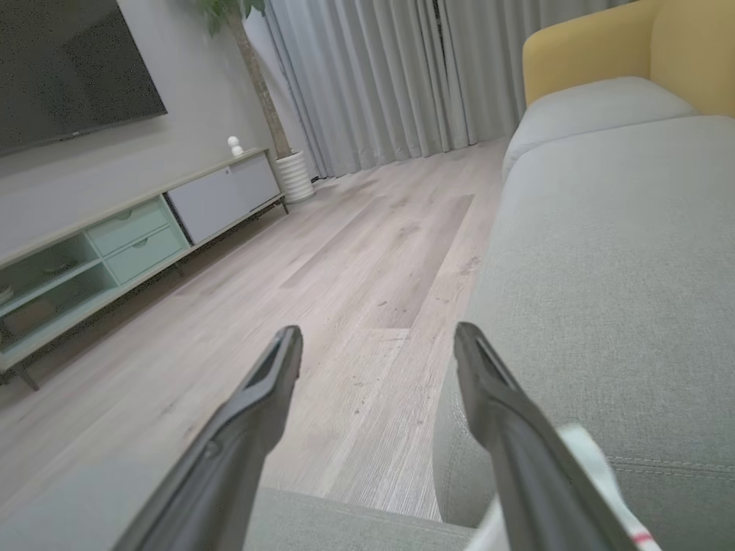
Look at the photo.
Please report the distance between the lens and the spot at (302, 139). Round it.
approximately 368 cm

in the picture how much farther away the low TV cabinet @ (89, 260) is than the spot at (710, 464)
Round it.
approximately 150 cm

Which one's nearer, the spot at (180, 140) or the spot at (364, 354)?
the spot at (364, 354)

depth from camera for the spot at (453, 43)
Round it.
approximately 293 cm

